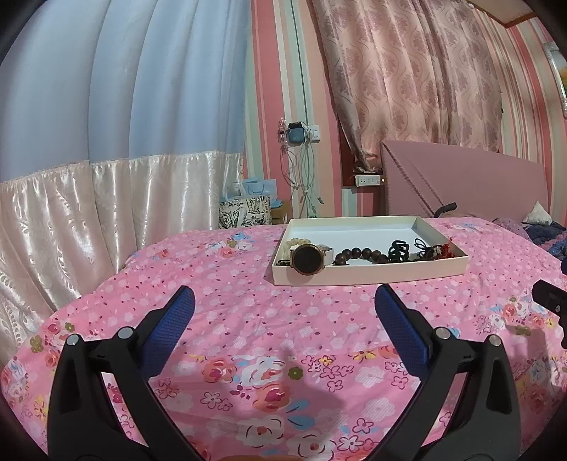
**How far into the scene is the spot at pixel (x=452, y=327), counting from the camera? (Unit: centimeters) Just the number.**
16.7

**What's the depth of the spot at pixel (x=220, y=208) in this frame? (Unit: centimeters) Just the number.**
80.0

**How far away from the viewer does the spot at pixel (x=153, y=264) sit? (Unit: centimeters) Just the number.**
37.6

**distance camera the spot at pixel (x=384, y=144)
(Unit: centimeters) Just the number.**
97.9

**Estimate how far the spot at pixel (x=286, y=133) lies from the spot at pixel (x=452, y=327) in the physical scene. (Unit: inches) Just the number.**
43.2

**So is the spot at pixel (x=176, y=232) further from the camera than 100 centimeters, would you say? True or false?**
false

